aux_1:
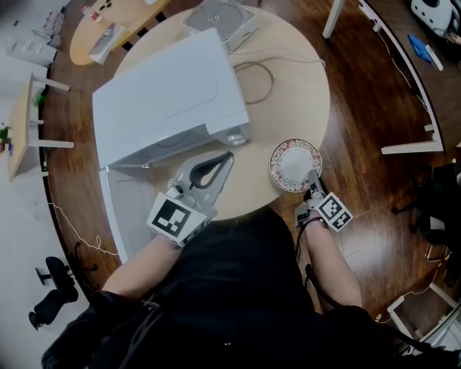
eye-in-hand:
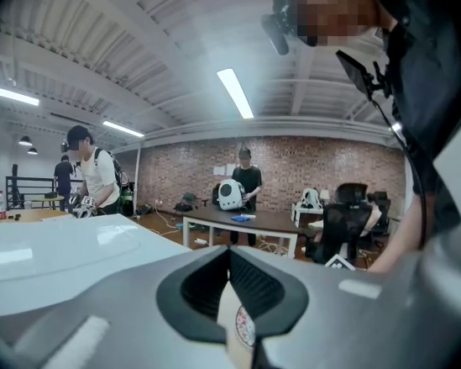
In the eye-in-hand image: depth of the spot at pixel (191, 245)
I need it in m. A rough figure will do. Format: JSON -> {"value_m": 2.0}
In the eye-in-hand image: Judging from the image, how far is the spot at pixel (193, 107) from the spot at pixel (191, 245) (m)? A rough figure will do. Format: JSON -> {"value_m": 3.1}
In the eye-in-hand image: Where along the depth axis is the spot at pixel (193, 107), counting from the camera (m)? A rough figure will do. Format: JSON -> {"value_m": 2.8}
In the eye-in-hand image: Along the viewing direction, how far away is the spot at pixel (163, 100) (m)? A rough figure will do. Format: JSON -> {"value_m": 2.4}
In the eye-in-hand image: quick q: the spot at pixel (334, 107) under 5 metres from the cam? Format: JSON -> {"value": true}
